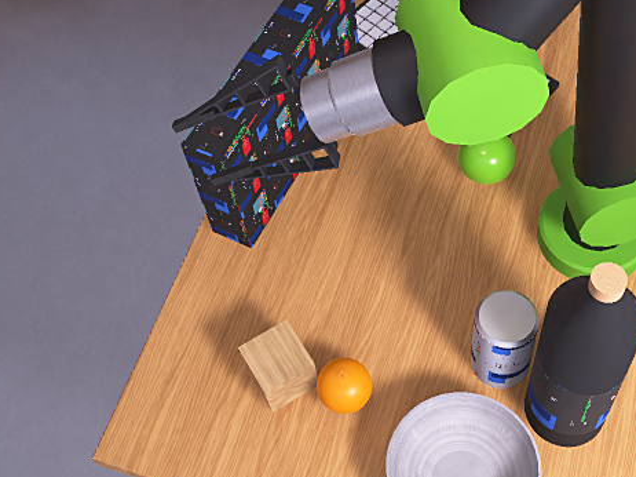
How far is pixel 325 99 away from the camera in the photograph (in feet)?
2.661

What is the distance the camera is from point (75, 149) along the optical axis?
7.101ft

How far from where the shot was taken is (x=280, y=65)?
81.9 cm

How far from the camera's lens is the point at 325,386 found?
106.9cm

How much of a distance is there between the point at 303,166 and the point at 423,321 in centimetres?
33.6

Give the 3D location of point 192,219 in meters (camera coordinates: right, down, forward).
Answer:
(-0.263, -0.039, 2.045)

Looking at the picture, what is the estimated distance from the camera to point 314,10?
1.150m

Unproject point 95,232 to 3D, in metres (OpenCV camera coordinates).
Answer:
(-0.464, -0.013, 2.052)

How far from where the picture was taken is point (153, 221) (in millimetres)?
2053

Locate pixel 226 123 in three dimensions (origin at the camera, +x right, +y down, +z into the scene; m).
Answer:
(-0.101, -0.127, 1.079)

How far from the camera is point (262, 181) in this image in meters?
1.168

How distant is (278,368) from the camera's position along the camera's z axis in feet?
3.514

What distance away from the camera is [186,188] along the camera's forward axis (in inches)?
82.13
